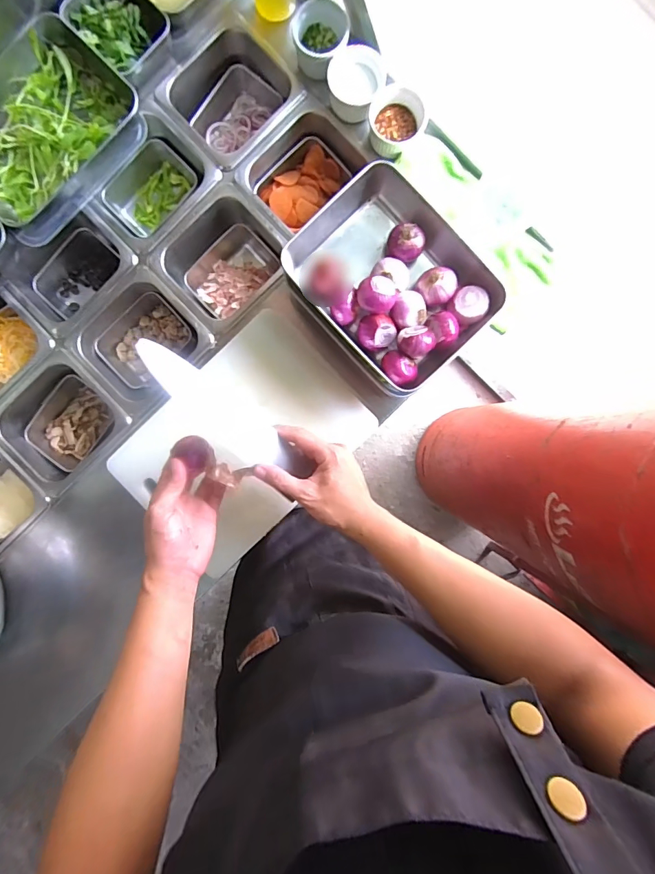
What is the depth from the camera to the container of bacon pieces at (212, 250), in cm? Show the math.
Edges: (190, 298), (264, 226)
Actual size parallel to the image plane ~ 16.5 cm
Size in pixels = sqrt((264 - 190)**2 + (298 - 226)**2) = 103 px
Focal length ~ 420 px
Distance = focal length * actual size / size in pixels = 420 * 16.5 / 103 = 67.3 cm
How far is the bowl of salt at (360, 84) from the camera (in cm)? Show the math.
Edges: (356, 44), (356, 124)
Actual size parallel to the image plane ~ 11.4 cm
Size in pixels = 124 - 44 = 80 px
Distance = focal length * actual size / size in pixels = 420 * 11.4 / 80 = 59.9 cm
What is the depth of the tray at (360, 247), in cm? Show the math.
Edges: (321, 208), (457, 354)
Actual size parallel to the image plane ~ 27.2 cm
Size in pixels = sqrt((457 - 321)**2 + (354 - 208)**2) = 200 px
Distance = focal length * actual size / size in pixels = 420 * 27.2 / 200 = 57.1 cm
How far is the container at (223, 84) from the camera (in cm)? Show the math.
Edges: (189, 137), (276, 54)
Actual size parallel to the image plane ~ 19.0 cm
Size in pixels = sqrt((276 - 189)**2 + (137 - 54)**2) = 120 px
Distance = focal length * actual size / size in pixels = 420 * 19.0 / 120 = 66.5 cm
